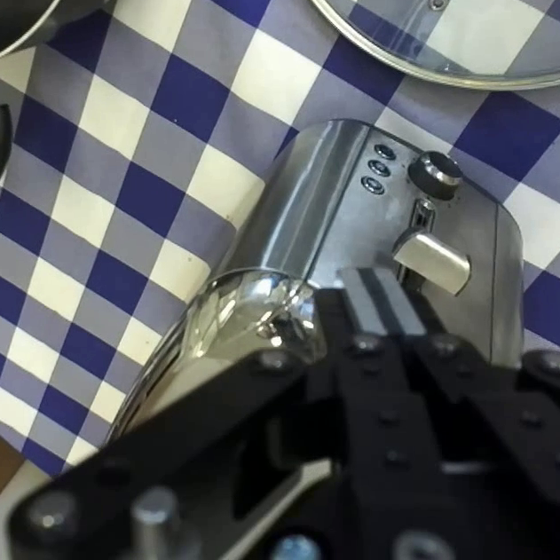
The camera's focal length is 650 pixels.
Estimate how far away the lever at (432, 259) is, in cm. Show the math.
True size ≈ 3.0 cm
Edge pixels: (398, 239), (468, 280)
Apparent size = sqrt((468 - 398)^2 + (280 - 239)^2) = 81 px
Depth = focal length * true size / apparent size = 650 * 3.0 / 81 = 24.1 cm
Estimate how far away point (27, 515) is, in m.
0.082
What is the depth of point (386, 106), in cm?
37.8
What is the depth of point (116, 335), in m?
0.534
